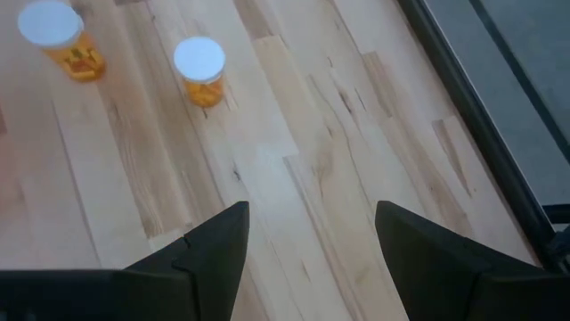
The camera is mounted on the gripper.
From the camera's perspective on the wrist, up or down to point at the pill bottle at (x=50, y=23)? up
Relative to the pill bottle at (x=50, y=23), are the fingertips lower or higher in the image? lower
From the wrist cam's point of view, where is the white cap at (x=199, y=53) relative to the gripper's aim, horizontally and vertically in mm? left by 89; up by 57
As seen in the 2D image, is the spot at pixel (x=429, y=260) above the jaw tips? no
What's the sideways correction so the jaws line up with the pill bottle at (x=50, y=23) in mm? left by 209
